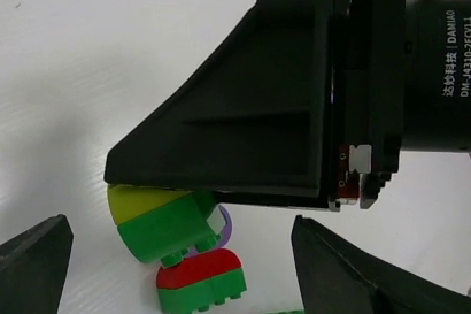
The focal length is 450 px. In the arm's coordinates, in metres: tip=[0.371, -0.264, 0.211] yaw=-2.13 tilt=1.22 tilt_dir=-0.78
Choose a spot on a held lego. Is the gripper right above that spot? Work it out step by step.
Held lego: at (162, 221)
Going straight down, the gripper lands at: (148, 236)
Offset right in the image ≈ 0.003 m
Offset up in the image ≈ 0.006 m
Image right, in the arm's axes = (cos(yaw), sin(yaw)) = (cos(-2.13), sin(-2.13)) = (-0.531, -0.848)
Image up, in the arm's axes = (-sin(yaw), cos(yaw)) = (0.848, -0.531)
Move = offset right · image right + offset up · image up = 0.003 · (-0.531, -0.848) + 0.006 · (0.848, -0.531) = (0.003, -0.006) m
Goal = tip + move = (0.371, -0.264) + (0.003, -0.006) = (0.374, -0.270) m
Distance to move = √(0.003² + (-0.006)²) = 0.007 m
Lined up (within 0.02 m)? 0.007 < 0.02, so yes
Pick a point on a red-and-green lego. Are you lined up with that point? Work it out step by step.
Red-and-green lego: at (200, 283)
Going straight down, the gripper lands at: (148, 236)
Offset right in the image ≈ 0.110 m
Offset up in the image ≈ -0.009 m
Image right, in the arm's axes = (cos(yaw), sin(yaw)) = (cos(-2.13), sin(-2.13)) = (-0.531, -0.848)
Image up, in the arm's axes = (-sin(yaw), cos(yaw)) = (0.848, -0.531)
Move = offset right · image right + offset up · image up = 0.110 · (-0.531, -0.848) + (-0.009) · (0.848, -0.531) = (-0.066, -0.089) m
Goal = tip + move = (0.371, -0.264) + (-0.066, -0.089) = (0.305, -0.353) m
Distance to move = √((-0.066)² + (-0.089)²) = 0.111 m
Lined up (within 0.02 m)? 0.111 ≥ 0.02, so no
